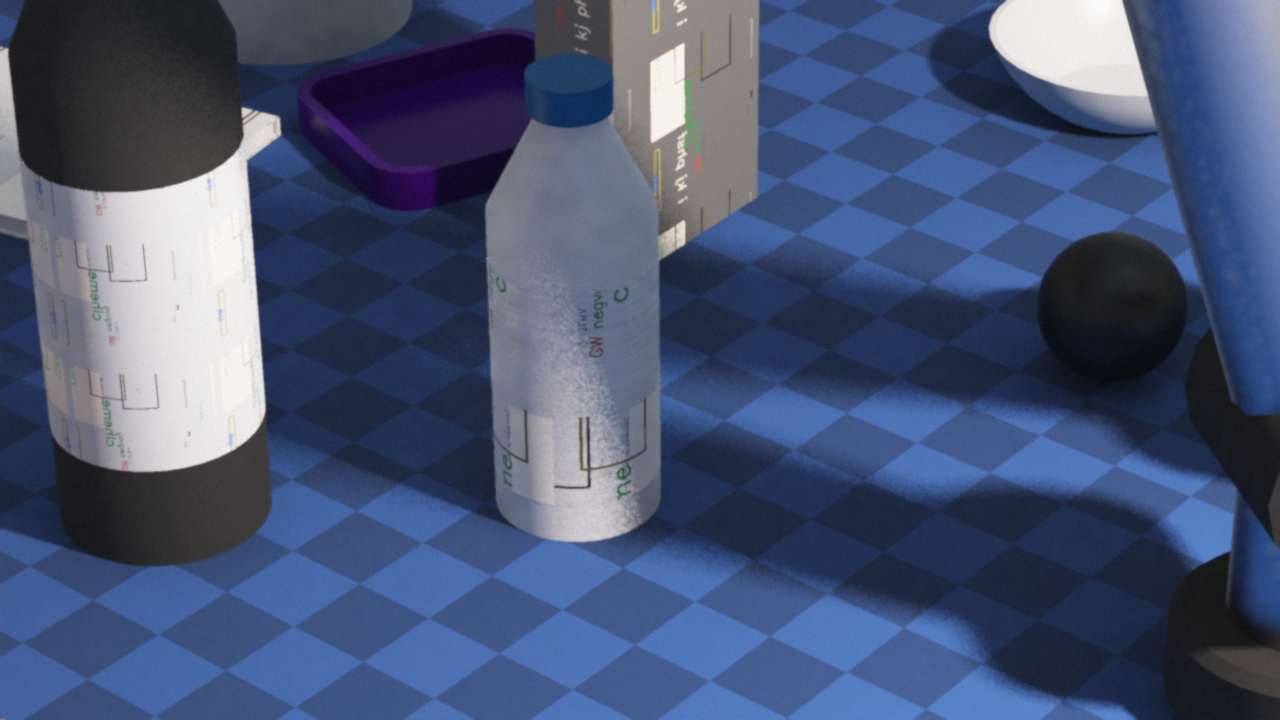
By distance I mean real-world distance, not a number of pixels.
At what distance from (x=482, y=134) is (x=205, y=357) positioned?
33.1cm

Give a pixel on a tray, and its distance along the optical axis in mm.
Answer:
(423,118), 1530 mm

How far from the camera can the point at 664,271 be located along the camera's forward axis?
142.0 centimetres

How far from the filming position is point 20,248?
1.442 m

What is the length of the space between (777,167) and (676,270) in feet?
0.318

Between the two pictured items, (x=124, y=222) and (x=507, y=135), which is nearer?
(x=124, y=222)

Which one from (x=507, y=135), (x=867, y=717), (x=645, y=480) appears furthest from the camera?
(x=507, y=135)

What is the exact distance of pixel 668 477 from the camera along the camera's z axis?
129.1 centimetres

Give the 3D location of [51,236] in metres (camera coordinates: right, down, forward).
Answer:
(-0.198, -0.042, 1.187)

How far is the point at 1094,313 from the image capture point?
131.1 centimetres

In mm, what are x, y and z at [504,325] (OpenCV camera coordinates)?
(-47, -12, 1223)

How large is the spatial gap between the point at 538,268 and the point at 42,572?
210 mm

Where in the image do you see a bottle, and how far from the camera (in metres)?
(574,315), 1.208 metres

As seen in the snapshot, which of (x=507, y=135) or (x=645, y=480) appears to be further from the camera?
(x=507, y=135)

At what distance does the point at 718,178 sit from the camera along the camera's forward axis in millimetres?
1442

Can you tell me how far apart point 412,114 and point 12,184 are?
0.178 meters

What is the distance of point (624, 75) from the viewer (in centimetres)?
136.5

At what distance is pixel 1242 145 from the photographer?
102.7cm

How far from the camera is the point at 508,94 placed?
154.9cm
